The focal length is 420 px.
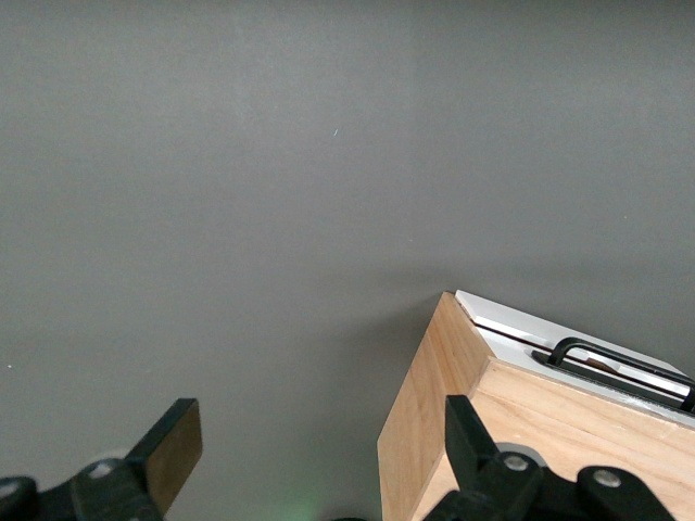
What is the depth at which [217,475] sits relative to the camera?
65.9cm

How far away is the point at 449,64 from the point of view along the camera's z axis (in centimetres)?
51.1

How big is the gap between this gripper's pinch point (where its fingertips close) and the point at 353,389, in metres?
0.470

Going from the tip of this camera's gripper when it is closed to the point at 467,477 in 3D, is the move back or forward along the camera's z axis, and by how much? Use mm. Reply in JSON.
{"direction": "back", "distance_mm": 44}

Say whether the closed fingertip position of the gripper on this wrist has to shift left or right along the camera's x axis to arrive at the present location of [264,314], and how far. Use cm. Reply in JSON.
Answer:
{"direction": "left", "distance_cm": 11.1}

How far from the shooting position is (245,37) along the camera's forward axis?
50.7 cm

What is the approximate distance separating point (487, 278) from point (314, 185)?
0.265 metres

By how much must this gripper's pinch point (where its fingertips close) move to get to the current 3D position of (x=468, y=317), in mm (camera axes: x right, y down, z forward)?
(146, -2, 322)

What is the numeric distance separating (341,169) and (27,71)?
407 millimetres

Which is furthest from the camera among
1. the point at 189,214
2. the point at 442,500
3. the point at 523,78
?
the point at 189,214

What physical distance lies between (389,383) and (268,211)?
301 millimetres

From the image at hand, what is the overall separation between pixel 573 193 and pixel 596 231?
0.062 meters

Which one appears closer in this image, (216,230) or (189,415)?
(189,415)

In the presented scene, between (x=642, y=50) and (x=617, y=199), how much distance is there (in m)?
0.178

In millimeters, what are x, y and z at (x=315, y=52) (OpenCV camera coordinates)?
(-43, -259, 510)

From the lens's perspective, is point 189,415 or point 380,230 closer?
point 189,415

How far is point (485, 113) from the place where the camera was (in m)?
0.523

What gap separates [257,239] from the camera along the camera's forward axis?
1.858 feet

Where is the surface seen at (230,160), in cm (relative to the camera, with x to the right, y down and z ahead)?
(-15.5, -13.6, 54.2)

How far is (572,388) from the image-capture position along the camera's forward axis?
0.383 m

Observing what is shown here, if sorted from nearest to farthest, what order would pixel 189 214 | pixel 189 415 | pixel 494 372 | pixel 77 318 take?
pixel 189 415, pixel 494 372, pixel 189 214, pixel 77 318

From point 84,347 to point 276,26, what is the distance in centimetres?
51.7

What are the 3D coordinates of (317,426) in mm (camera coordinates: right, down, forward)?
(-50, 243, 634)

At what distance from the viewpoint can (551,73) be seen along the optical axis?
0.511 meters

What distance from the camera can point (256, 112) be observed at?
52.7cm

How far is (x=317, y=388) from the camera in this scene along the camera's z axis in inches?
24.37

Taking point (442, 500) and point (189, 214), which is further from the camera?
point (189, 214)
